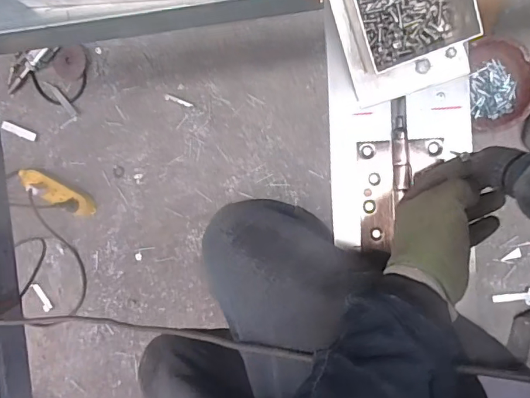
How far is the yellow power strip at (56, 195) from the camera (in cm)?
114.7
